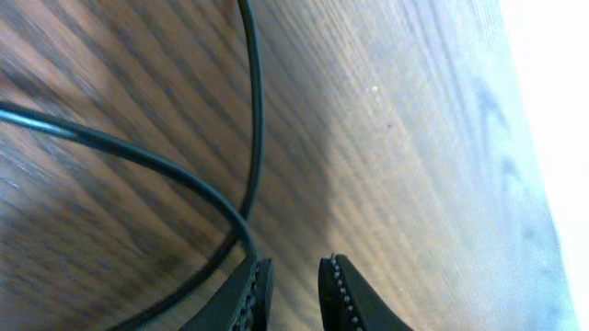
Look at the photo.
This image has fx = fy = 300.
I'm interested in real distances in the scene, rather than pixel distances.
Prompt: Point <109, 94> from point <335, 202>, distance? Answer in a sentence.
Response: It's about 10.9 centimetres.

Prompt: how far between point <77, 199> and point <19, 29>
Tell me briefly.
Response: ~4.8 centimetres

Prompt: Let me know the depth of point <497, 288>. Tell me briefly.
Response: Roughly 30.5 centimetres.

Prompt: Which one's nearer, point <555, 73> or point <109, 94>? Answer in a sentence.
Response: Point <109, 94> is nearer.

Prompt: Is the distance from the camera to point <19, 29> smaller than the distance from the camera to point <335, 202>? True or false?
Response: true

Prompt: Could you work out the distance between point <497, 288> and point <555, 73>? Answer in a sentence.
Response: That's roughly 23.0 centimetres.

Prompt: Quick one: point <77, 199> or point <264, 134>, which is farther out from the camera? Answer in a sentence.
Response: I think point <264, 134>.

